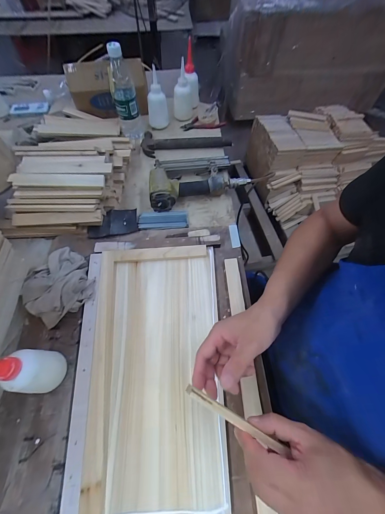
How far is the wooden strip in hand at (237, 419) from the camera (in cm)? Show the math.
Opposite edges: (185, 389), (291, 456)
Actual span ≈ 14.7 cm
Apparent span = √((291 - 185)² + (456 - 389)²) = 125 px
Focal length ≈ 230 px
Distance = focal length · actual span / apparent span = 230 · 14.7 / 125 = 27.0 cm
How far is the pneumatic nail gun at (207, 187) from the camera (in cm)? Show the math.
Opposite edges: (150, 171), (251, 182)
Actual span ≈ 27.2 cm
Apparent span = √((251 - 150)² + (182 - 171)²) = 102 px
Distance = focal length · actual span / apparent span = 230 · 27.2 / 102 = 61.3 cm
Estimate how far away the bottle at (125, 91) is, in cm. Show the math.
Opposite edges: (110, 42), (136, 141)
Actual span ≈ 29.0 cm
Apparent span = √((136 - 110)² + (141 - 42)²) = 102 px
Distance = focal length · actual span / apparent span = 230 · 29.0 / 102 = 65.4 cm
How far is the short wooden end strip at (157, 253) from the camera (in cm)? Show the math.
Opposite edges: (112, 257), (206, 250)
Actual span ≈ 20.9 cm
Apparent span = √((206 - 112)² + (257 - 250)²) = 94 px
Distance = focal length · actual span / apparent span = 230 · 20.9 / 94 = 51.1 cm
